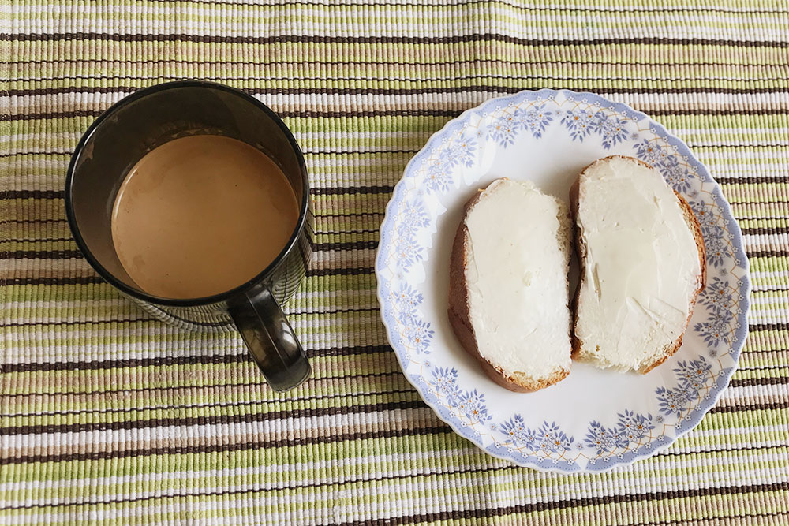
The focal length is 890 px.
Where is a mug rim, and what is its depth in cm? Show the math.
Pixel: (207, 298)
Endpoints: (67, 213), (308, 180)
Span in pixels = √((308 − 67)² + (213 − 180)²) = 243 px
Real span ≈ 9.6 cm
Distance from the camera = focal length × real span ÷ span in pixels = 890 × 9.6 ÷ 243 = 35.2 cm
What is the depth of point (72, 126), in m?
0.425
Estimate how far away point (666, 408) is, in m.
0.413
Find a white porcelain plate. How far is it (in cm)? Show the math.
Pixel: (587, 393)
Endpoints: (464, 115), (644, 456)
Span in pixels = √((644 − 464)² + (456 − 115)²) = 386 px
Real span ≈ 18.1 cm
Distance from the camera = focal length × real span ÷ span in pixels = 890 × 18.1 ÷ 386 = 41.7 cm
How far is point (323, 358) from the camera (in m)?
0.418
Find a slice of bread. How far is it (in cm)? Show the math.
Pixel: (633, 266)
Endpoints: (630, 157), (635, 370)
Span in pixels = √((635 − 630)² + (370 − 157)²) = 213 px
Real span ≈ 9.9 cm
Distance from the camera = focal length × real span ÷ span in pixels = 890 × 9.9 ÷ 213 = 41.4 cm
